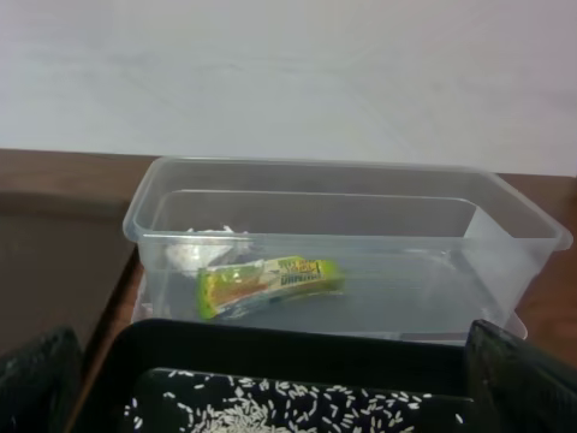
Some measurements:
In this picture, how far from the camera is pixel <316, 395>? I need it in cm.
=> ~26.8cm
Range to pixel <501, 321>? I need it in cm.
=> ~32.5cm
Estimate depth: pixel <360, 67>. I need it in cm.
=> ~55.1cm
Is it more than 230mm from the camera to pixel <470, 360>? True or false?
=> false
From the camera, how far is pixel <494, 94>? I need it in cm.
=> ~58.5cm
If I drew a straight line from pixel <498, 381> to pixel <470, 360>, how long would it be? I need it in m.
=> ~0.012m
